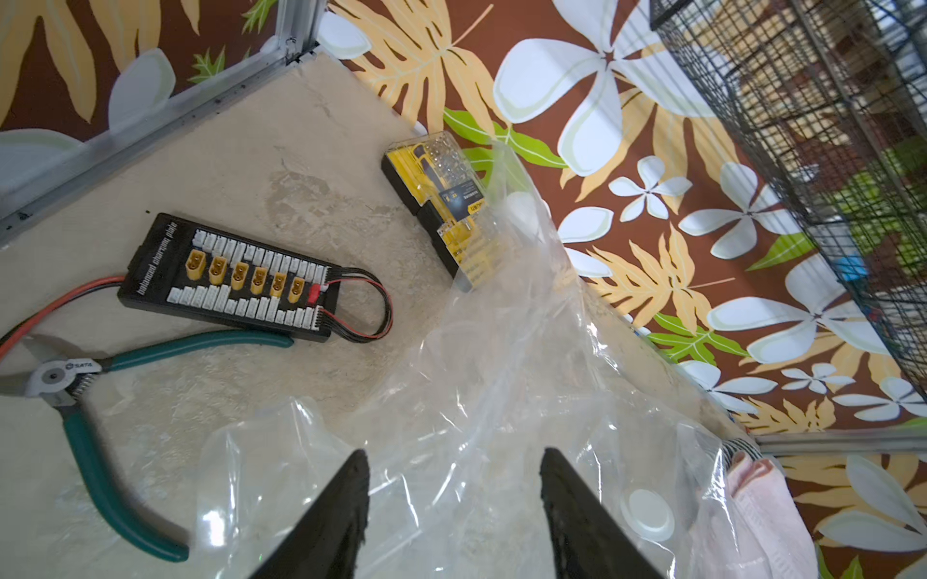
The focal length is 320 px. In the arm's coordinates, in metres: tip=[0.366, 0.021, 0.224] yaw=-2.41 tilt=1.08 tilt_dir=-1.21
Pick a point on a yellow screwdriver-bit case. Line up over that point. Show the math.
Yellow screwdriver-bit case: at (446, 200)
Spot straight below the gripper: (306, 471)
Error right in the picture ≈ 0.091 m
Error up in the picture ≈ 0.265 m
Picture right, in the arm's axes = (cos(yaw), sin(yaw)) = (cos(-2.41), sin(-2.41)) = (-0.744, -0.668)
Picture up, in the arm's axes = (-sin(yaw), cos(yaw)) = (0.668, -0.744)
Move = error right × picture right + error up × picture up = 0.091 × (-0.744, -0.668) + 0.265 × (0.668, -0.744) = (0.109, -0.258) m
New position = tip + move = (0.366, 0.021) + (0.109, -0.258) = (0.475, -0.237) m
Distance to move = √(0.109² + (-0.258)²) = 0.280 m
Lined up already (within 0.02 m)? 0.280 ≥ 0.02, so no
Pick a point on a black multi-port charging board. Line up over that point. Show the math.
Black multi-port charging board: at (225, 281)
Spot straight below the gripper: (306, 471)
Error right in the picture ≈ -0.088 m
Error up in the picture ≈ 0.122 m
Picture right, in the arm's axes = (cos(yaw), sin(yaw)) = (cos(-2.41), sin(-2.41)) = (-0.744, -0.668)
Picture up, in the arm's axes = (-sin(yaw), cos(yaw)) = (0.668, -0.744)
Move = error right × picture right + error up × picture up = -0.088 × (-0.744, -0.668) + 0.122 × (0.668, -0.744) = (0.147, -0.032) m
New position = tip + move = (0.366, 0.021) + (0.147, -0.032) = (0.513, -0.011) m
Distance to move = √(0.147² + (-0.032)²) = 0.150 m
Lined up already (within 0.02 m)? 0.150 ≥ 0.02, so no
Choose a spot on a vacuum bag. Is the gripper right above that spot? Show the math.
Vacuum bag: at (501, 400)
Spot straight below the gripper: (306, 471)
Error right in the picture ≈ 0.198 m
Error up in the picture ≈ 0.068 m
Picture right, in the arm's axes = (cos(yaw), sin(yaw)) = (cos(-2.41), sin(-2.41)) = (-0.744, -0.668)
Picture up, in the arm's axes = (-sin(yaw), cos(yaw)) = (0.668, -0.744)
Move = error right × picture right + error up × picture up = 0.198 × (-0.744, -0.668) + 0.068 × (0.668, -0.744) = (-0.102, -0.183) m
New position = tip + move = (0.366, 0.021) + (-0.102, -0.183) = (0.264, -0.162) m
Distance to move = √((-0.102)² + (-0.183)²) = 0.210 m
Lined up (within 0.02 m)? 0.210 ≥ 0.02, so no
